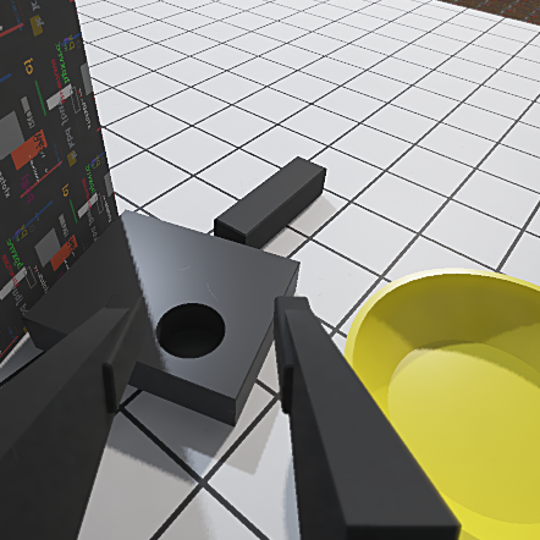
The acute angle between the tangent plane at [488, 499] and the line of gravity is 90 deg.
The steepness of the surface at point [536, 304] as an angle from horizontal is 65 deg.
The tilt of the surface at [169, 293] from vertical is 90 deg.
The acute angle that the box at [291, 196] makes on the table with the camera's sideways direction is 54 deg.
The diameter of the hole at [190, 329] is 26 millimetres.
